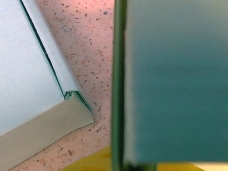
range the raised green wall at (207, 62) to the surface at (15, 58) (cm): 9.0
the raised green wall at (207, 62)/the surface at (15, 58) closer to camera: raised green wall at (207, 62)
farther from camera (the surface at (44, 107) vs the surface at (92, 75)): surface at (92, 75)
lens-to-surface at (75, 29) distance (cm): 15.6
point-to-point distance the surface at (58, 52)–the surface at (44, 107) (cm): 2.8
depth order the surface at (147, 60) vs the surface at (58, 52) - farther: surface at (58, 52)
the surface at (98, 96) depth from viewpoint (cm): 13.7
